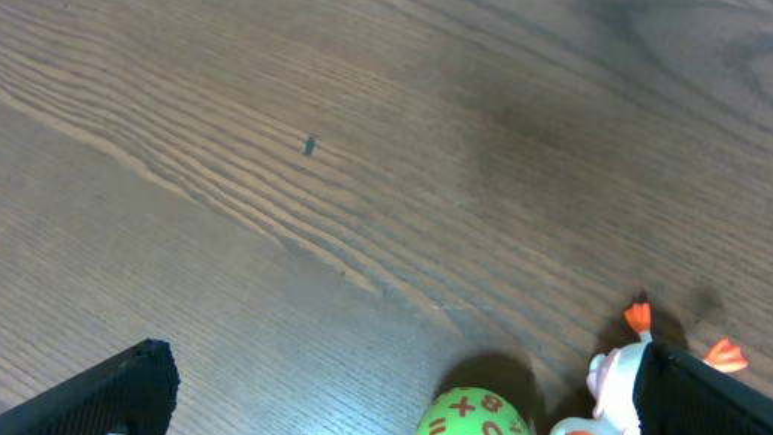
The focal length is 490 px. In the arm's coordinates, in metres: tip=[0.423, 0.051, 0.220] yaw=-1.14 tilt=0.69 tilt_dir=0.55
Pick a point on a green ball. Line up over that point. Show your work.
Green ball: at (471, 429)
Spot straight below the gripper: (428, 327)
Gap right in the picture ~ 0.024 m
Gap up in the picture ~ -0.050 m
Picture right, in the arm's axes = (cos(yaw), sin(yaw)) = (cos(-1.14), sin(-1.14)) = (0.418, -0.909)
Picture up, in the arm's axes = (-sin(yaw), cos(yaw)) = (0.909, 0.418)
Move = gap right * picture right + gap up * picture up = 0.024 * (0.418, -0.909) + (-0.050) * (0.909, 0.418) = (-0.035, -0.043) m
Goal = tip + move = (0.423, 0.051) + (-0.035, -0.043) = (0.388, 0.008) m
Distance to move = sqrt((-0.035)**2 + (-0.043)**2) = 0.055 m
Lined up before moving (within 0.02 m)? 0.055 >= 0.02, so no
